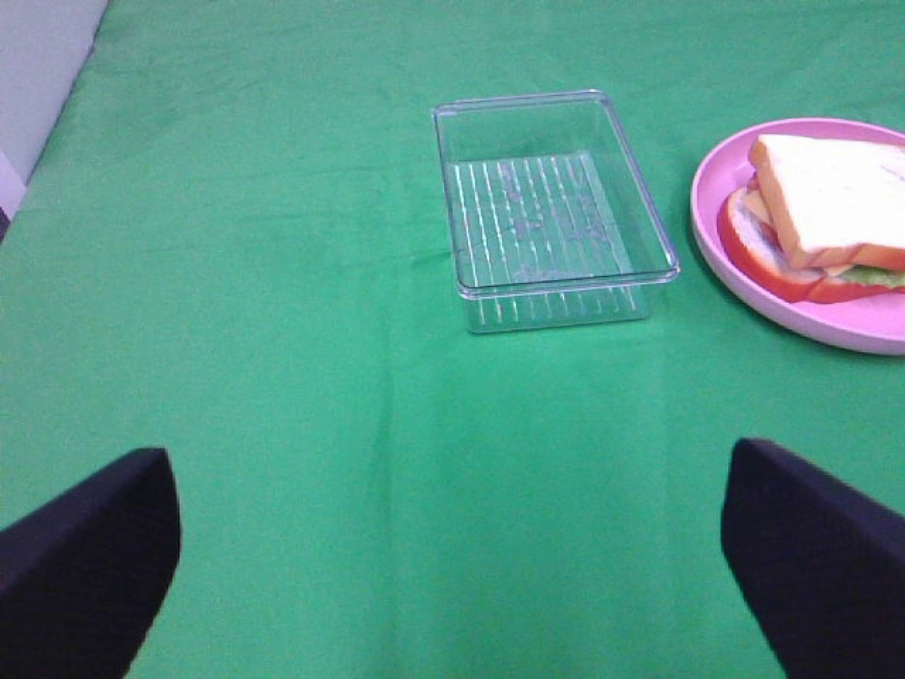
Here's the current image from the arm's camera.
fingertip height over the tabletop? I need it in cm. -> About 24.5 cm
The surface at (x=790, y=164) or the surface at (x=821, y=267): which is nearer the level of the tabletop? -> The surface at (x=821, y=267)
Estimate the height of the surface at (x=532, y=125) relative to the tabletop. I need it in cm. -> About 2.7 cm
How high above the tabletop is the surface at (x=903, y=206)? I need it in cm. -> About 4.2 cm
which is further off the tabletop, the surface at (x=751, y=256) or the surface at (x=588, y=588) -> The surface at (x=751, y=256)
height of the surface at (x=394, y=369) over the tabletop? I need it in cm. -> About 0.0 cm
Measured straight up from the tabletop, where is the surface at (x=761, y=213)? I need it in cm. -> About 2.7 cm
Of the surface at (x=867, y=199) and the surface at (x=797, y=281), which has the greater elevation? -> The surface at (x=867, y=199)
